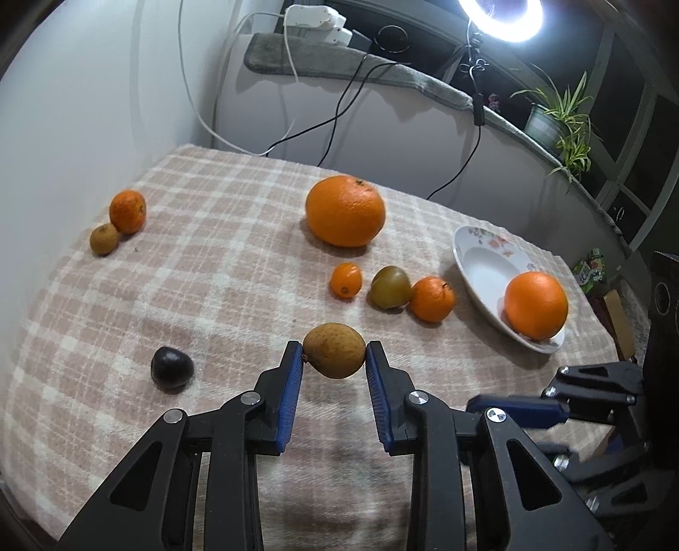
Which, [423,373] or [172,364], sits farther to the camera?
[423,373]

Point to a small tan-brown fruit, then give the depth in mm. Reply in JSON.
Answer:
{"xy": [335, 349], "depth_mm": 113}

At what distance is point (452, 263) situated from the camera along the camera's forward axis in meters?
0.276

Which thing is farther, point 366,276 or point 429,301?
point 366,276

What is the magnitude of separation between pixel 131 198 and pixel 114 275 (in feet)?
0.225

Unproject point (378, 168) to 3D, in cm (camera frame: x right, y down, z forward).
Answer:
(9.2, -23.7, 50.4)

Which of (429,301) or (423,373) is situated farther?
(429,301)

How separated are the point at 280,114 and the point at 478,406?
52.5 cm

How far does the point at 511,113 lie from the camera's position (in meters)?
0.620

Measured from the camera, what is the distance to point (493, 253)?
0.292m

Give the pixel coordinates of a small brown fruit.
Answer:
(104, 239)

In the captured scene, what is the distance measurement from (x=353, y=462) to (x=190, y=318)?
0.131 meters

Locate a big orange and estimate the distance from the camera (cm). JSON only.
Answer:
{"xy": [345, 210], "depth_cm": 20.8}

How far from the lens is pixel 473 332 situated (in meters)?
0.210

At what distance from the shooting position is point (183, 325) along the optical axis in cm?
14.3

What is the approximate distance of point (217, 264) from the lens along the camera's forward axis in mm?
184

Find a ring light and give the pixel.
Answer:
(501,16)

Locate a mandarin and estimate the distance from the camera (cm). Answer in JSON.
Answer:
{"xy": [431, 299], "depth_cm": 19.0}

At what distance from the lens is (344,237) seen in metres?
0.220

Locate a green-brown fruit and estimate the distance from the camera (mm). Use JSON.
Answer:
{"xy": [390, 287], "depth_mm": 192}

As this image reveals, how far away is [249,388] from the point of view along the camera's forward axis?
13.2 cm

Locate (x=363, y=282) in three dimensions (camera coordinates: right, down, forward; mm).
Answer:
(24, 1, 218)

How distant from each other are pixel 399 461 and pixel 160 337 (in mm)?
162
